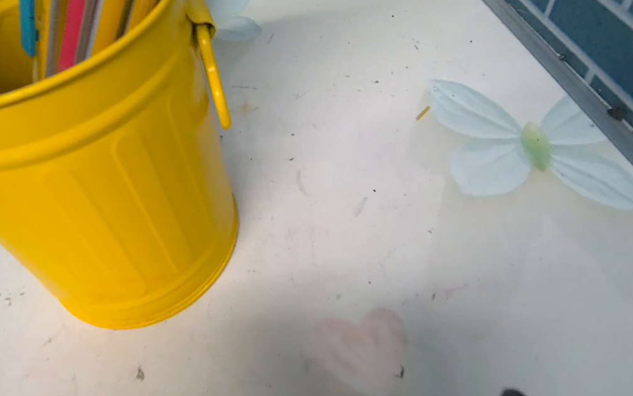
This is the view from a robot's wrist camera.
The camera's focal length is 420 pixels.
sensor-to-point at (459,71) distance (centimetres): 28.0
closer to viewer the point at (492,54) vs the point at (490,303): point at (490,303)
the point at (118,283) depth (centimetres): 15.1
larger camera distance the point at (479,348) or the point at (171,123): point at (479,348)
direct distance the point at (171,123)–the point at (459,71) (centimetres): 21.4
the point at (490,303) distance from the point at (118,283) (centimetres): 15.1
